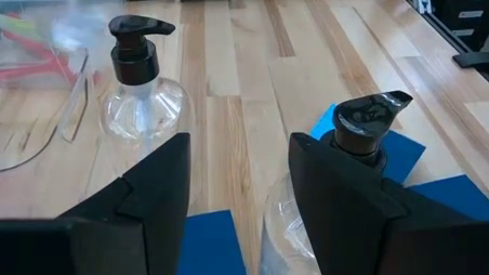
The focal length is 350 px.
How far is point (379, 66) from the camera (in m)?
0.466
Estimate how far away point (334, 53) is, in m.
0.493
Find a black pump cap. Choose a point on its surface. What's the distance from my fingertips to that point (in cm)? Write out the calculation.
Where the fingertips would meet: at (242, 150), depth ≈ 11.0 cm
Black pump cap: at (134, 53), depth ≈ 23.4 cm
Forward = object depth − fingertip depth = 23.4 − 11.0 = 12.4 cm
Right of the fingertips ≈ -6.0 cm
Down from the fingertips ≈ -4.3 cm
Distance = √(forward² + right² + down²) = √(12.4² + (-6.0)² + (-4.3)²) = 14.4 cm
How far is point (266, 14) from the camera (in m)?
0.589
